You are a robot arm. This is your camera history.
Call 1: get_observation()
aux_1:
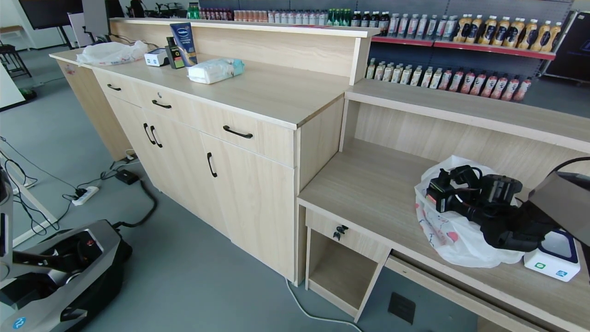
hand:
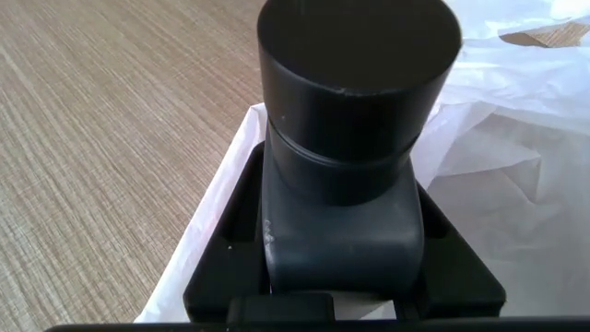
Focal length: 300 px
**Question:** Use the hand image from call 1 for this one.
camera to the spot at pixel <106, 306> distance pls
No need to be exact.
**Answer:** 16 centimeters.

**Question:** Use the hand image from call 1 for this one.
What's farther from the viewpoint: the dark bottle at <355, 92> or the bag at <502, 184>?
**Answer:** The bag.

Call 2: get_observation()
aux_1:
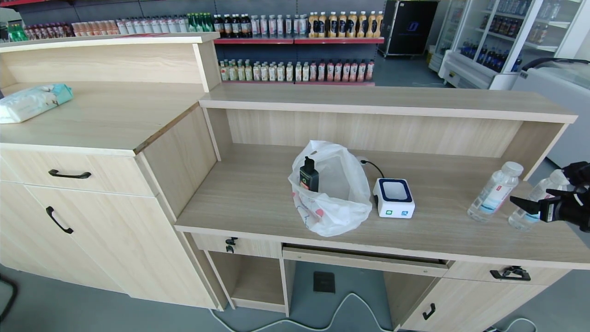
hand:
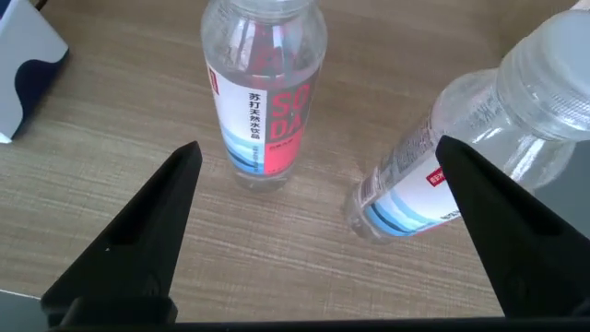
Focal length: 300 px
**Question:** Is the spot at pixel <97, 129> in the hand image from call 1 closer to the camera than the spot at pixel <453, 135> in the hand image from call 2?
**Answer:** Nope.

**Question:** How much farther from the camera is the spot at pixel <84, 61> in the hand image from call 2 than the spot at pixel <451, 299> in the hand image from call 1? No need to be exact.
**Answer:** 24 centimeters.

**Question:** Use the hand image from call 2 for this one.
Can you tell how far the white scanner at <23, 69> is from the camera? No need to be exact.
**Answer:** 25 centimeters.

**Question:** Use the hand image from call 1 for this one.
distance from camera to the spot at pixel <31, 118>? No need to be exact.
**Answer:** 21 centimeters.

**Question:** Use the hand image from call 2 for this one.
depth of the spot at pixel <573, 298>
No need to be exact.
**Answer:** 6 centimeters.

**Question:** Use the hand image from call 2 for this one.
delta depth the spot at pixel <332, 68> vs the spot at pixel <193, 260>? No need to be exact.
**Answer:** 9 centimeters.

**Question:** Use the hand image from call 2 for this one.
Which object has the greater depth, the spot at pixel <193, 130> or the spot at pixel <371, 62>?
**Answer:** The spot at pixel <371, 62>.

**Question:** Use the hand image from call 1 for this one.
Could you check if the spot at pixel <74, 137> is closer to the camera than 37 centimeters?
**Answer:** Yep.

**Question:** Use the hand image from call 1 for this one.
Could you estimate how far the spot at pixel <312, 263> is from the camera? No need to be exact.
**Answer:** 7 centimeters.

